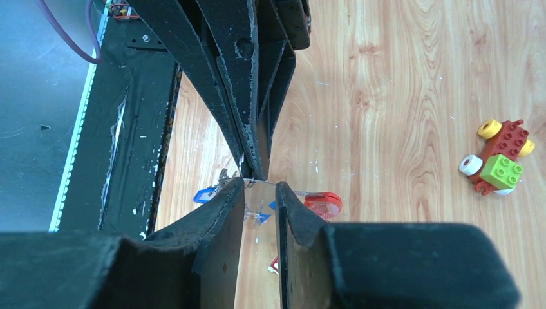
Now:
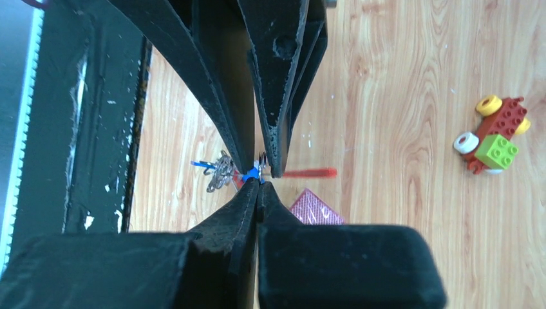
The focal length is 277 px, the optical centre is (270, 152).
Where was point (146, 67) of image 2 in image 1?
[173, 107]
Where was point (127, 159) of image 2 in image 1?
[153, 185]
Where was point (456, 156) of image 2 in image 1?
[463, 179]
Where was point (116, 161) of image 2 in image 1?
[143, 187]
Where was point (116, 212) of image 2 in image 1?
[141, 233]
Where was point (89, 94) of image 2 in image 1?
[125, 131]
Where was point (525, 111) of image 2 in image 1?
[526, 132]
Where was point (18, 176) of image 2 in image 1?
[63, 201]
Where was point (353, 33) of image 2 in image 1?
[353, 71]
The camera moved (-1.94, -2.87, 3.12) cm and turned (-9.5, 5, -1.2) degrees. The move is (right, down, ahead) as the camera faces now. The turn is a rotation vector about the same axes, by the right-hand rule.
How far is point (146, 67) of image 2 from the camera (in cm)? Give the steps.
Match in image 1: (173, 107)
Lens distortion: small
Corrected for the turn = (173, 107) rotated by (9.5, -5, 1.2) degrees = (141, 53)
Shift in y = 53 - 67 = -14 px
Pixels from centre = 53 - 152 = -99 px
Depth = (focal length * move down - pixels from centre * move ahead) / shift = (277 * (-2.87) - (-99) * 3.12) / (-14) = (-794.99 - (-308.88)) / (-14) = -486.11 / (-14) = 34.7 cm
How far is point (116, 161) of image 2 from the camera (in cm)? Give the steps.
Match in image 1: (143, 187)
Lens distortion: small
Corrected for the turn = (143, 187) rotated by (9.5, -5, 1.2) degrees = (113, 138)
Shift in y = 138 - 161 = -23 px
Pixels from centre = 138 - 152 = -14 px
Depth = (focal length * move down - pixels from centre * move ahead) / shift = (277 * (-2.87) - (-14) * 3.12) / (-23) = (-794.99 - (-43.68)) / (-23) = -751.31 / (-23) = 32.7 cm
